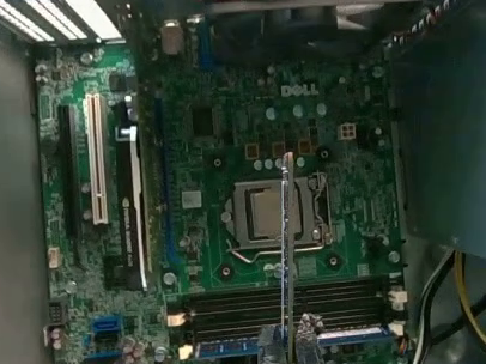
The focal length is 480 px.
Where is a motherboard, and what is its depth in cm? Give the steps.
Position in the image: (165, 146)
Edge pixels: (46, 224), (396, 196)
Size in pixels = √((396 − 46)² + (224 − 196)²) = 351 px
Physical size ≈ 24.3 cm
Distance = focal length × physical size / size in pixels = 480 × 24.3 / 351 = 33.2 cm
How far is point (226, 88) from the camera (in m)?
0.33
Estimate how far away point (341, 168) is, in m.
0.34
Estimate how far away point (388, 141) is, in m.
0.34
